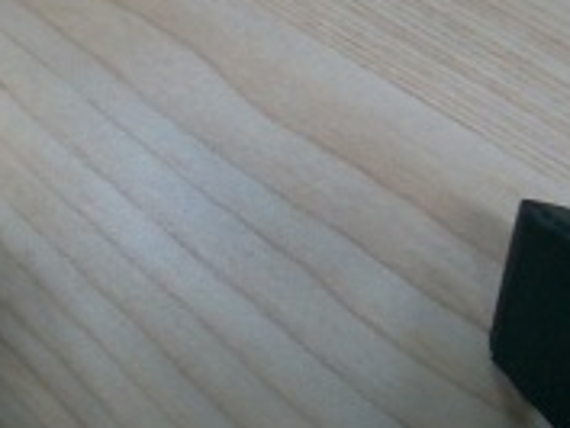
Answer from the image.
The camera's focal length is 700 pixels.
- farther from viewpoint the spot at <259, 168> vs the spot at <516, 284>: the spot at <259, 168>
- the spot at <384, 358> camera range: 106 millimetres
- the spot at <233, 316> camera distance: 104 millimetres
